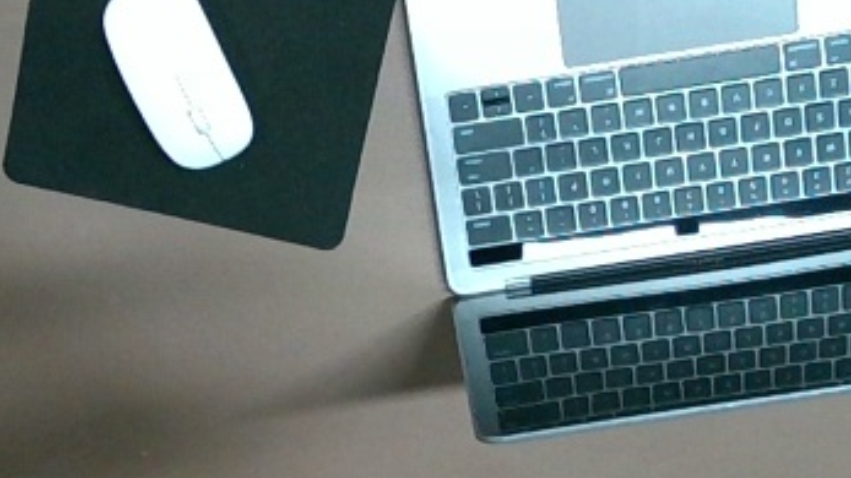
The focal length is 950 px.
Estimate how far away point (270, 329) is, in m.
0.577
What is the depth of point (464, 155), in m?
0.551
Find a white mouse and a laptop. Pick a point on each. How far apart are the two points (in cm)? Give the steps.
White mouse: pixel (163, 40), depth ≈ 52.8 cm
Laptop: pixel (687, 89), depth ≈ 54.3 cm
Gap across the image ≈ 29.8 cm
Depth gap = 54.3 − 52.8 = 1.5 cm
Total distance = √(gap across the image² + depth gap²) = √(29.8² + 1.5²) = 29.8 cm
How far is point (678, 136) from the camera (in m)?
0.547
